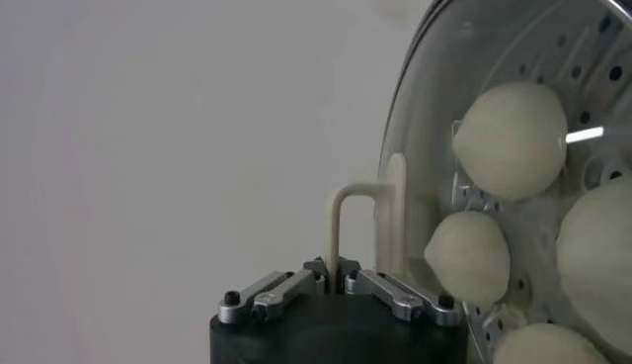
In this picture, how far from the camera is the surface at (549, 203) in metres? Just the number. 0.214
Would you say the surface at (581, 114) or the surface at (156, 200) is farther from the camera? surface at (156, 200)
Tell me the distance between the surface at (8, 198) and the surface at (581, 114). Report lengths in metres. Just the number. 0.709
How far is the surface at (8, 198) from where the picture was taken in metres? Just the number. 0.499
Let me know the depth of the surface at (224, 251). Report lengths in metres. Just the number. 0.495
